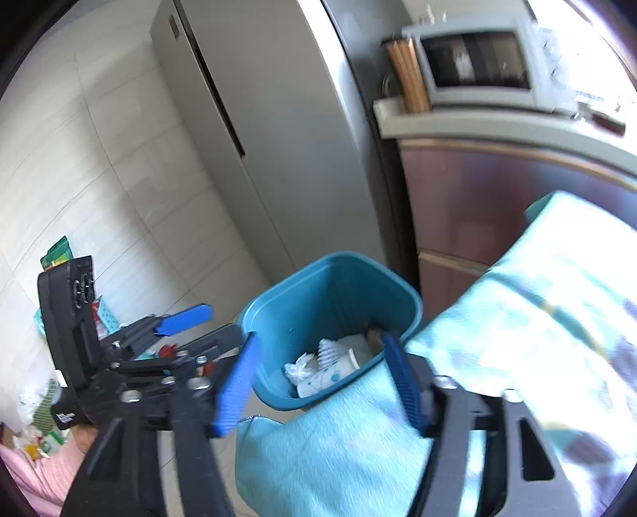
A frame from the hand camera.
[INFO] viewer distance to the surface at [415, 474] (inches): 3.8
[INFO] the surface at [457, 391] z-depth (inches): 2.7
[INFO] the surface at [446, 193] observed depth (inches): 19.6
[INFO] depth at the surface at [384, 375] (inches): 6.1
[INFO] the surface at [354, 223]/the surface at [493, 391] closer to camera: surface at [493, 391]
